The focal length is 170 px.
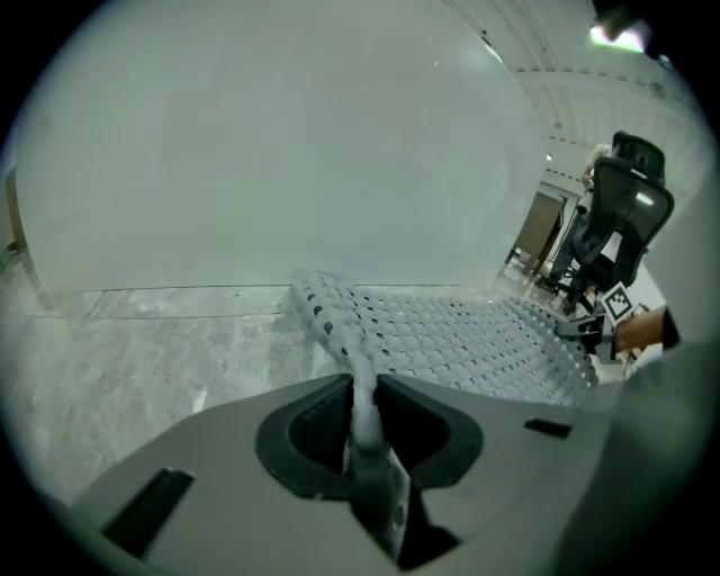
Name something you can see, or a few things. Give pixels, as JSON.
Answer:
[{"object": "office chair", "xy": [624, 213]}, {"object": "mat", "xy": [449, 333]}]

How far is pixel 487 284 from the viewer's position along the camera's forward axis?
21.24 inches
